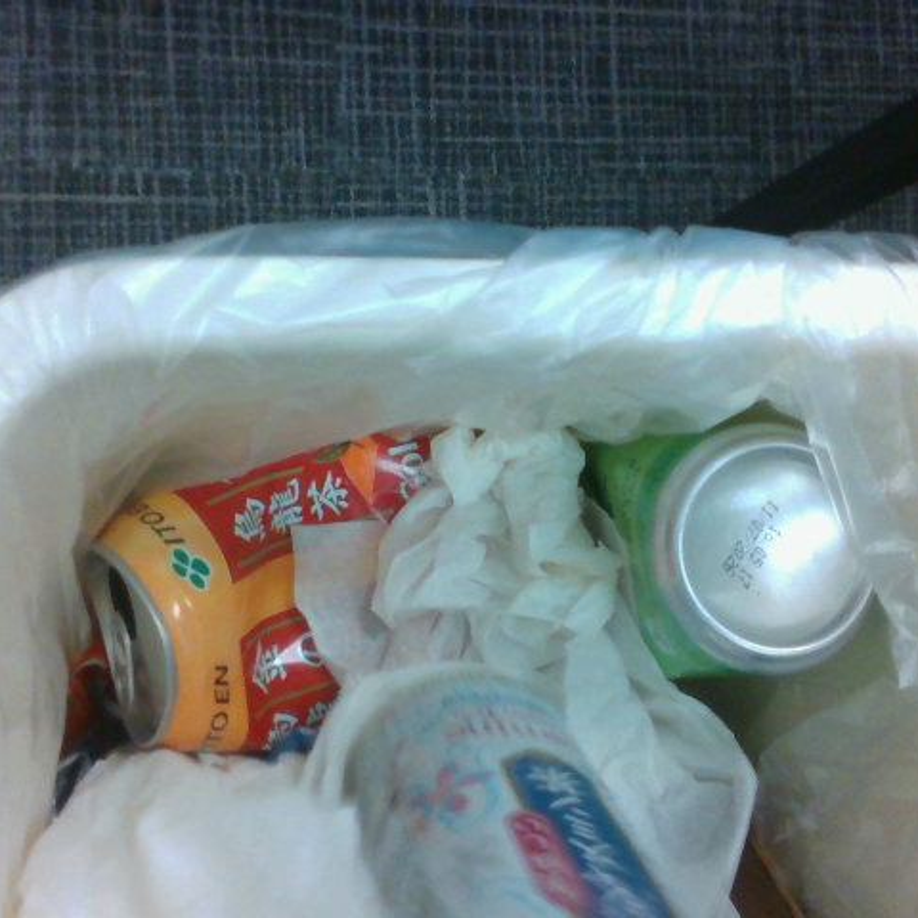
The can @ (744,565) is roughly 60 millimeters across.
